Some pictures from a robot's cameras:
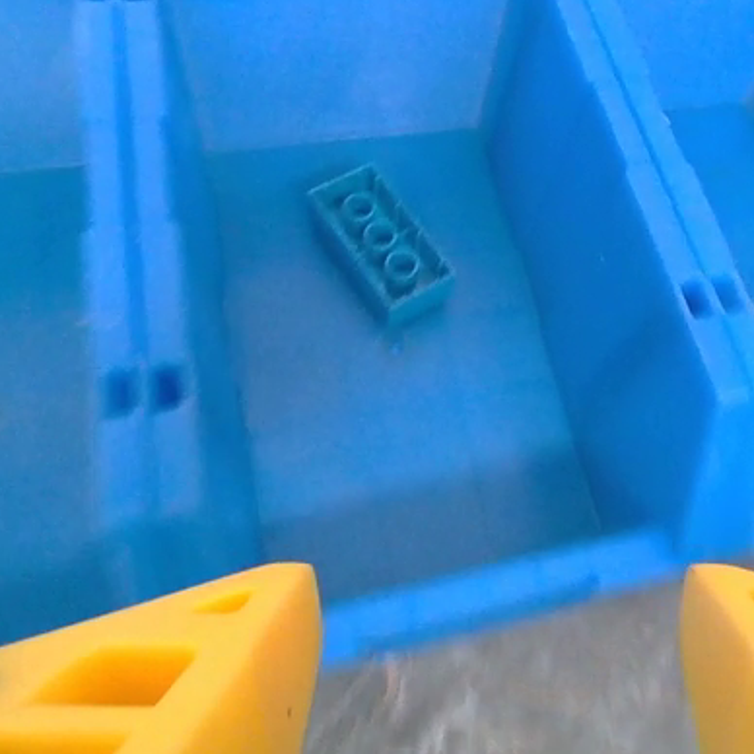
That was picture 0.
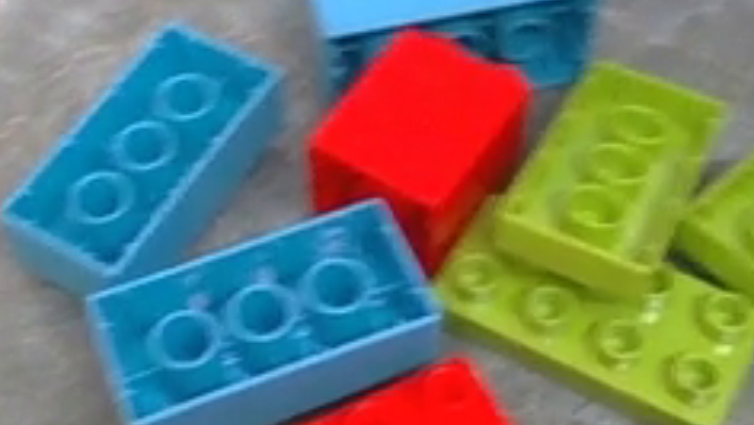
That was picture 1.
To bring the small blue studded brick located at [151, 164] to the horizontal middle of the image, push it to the right.
